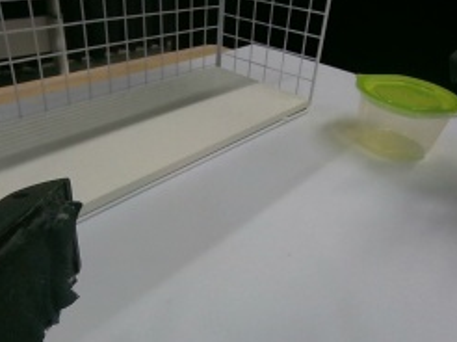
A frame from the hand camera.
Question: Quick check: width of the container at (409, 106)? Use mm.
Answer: Approx. 82 mm.

